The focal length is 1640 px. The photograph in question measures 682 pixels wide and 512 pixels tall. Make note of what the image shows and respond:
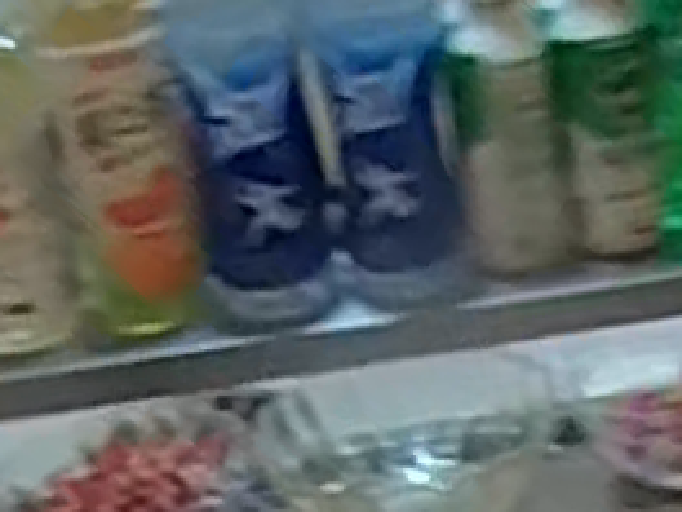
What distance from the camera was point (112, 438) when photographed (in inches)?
53.43

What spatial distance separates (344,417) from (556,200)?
452mm

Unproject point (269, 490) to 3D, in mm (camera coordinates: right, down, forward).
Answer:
(-55, 184, 1297)

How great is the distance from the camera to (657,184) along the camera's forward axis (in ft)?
2.995

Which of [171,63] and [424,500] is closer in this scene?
[171,63]

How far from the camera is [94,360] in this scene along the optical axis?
968 millimetres

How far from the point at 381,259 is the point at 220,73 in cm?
13.8

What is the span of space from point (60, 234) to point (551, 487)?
467mm

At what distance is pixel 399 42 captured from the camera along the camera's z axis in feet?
2.887

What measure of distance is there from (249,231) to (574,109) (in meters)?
0.192

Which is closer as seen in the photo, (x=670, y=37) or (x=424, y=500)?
(x=670, y=37)

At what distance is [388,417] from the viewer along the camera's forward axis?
1352mm

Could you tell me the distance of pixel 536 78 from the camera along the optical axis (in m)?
0.880

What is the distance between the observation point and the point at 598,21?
2.963ft

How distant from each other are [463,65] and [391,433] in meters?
0.485

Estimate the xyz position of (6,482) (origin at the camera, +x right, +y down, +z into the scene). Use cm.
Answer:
(-26.5, 18.0, 133.4)

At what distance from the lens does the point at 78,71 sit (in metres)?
0.908

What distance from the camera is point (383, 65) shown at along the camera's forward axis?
2.862 ft

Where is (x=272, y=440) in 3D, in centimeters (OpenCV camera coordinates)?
(-5.4, 14.7, 131.0)

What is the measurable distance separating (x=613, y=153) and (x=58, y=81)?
30.5cm
